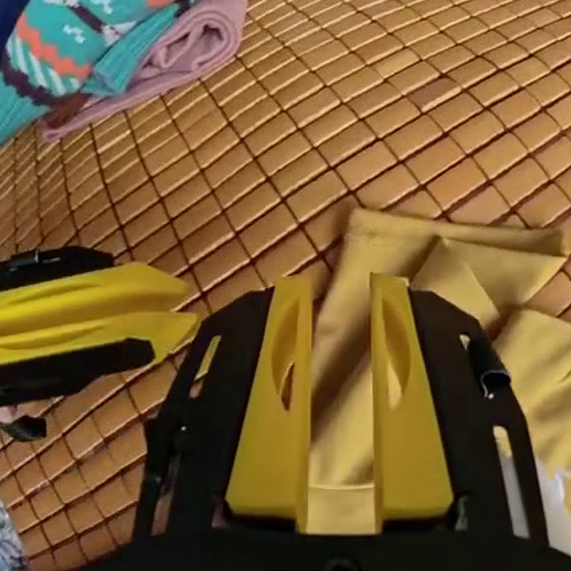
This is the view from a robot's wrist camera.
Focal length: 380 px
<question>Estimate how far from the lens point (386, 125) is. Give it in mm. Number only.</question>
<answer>234</answer>
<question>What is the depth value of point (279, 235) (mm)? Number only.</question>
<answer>234</answer>
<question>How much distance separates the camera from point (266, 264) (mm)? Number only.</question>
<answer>232</answer>
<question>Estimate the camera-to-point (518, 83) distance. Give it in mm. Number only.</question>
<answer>214</answer>
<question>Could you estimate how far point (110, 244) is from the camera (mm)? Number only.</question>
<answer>278</answer>
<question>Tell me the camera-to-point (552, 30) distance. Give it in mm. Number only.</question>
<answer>218</answer>
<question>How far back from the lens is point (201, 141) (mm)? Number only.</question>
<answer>282</answer>
